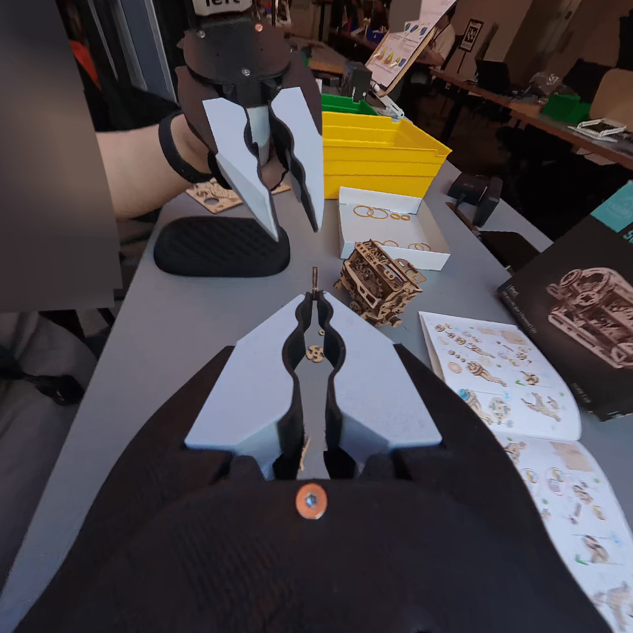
Which one is more in the foreground, the point at 200,458 or the point at 525,431?
A) the point at 200,458 B) the point at 525,431
A)
Distance of the point at 347,15 from the lens?
A) 901.2 centimeters B) 444.4 centimeters C) 1827.7 centimeters
B)
Give me the range from the camera to the point at 39,341.
A) 86.4 centimeters B) 28.3 centimeters C) 41.0 centimeters D) 59.6 centimeters
B)
Estimate how far from the lens the point at 274,448 is.
A) 58.5 centimeters B) 14.4 centimeters C) 7.1 centimeters D) 29.0 centimeters
C)
What is the depth value of the point at 398,216?
A) 53.2 centimeters B) 11.1 centimeters C) 18.7 centimeters D) 31.6 centimeters
A)
Checking: how far is the point at 624,585 from my camera right now?
A) 11.6 centimeters B) 20.3 centimeters
B)
